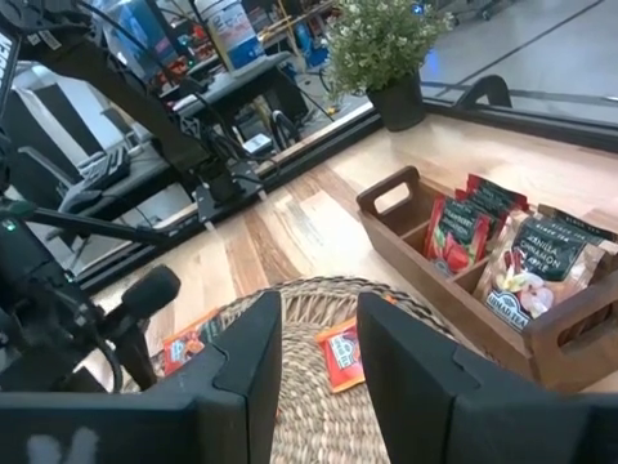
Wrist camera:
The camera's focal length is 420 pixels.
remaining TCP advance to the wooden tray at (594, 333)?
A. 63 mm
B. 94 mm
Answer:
B
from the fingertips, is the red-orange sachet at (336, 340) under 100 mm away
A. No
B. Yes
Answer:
A
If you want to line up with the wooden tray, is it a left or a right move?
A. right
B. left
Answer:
A
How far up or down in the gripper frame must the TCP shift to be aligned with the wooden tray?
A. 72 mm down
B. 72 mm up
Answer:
A
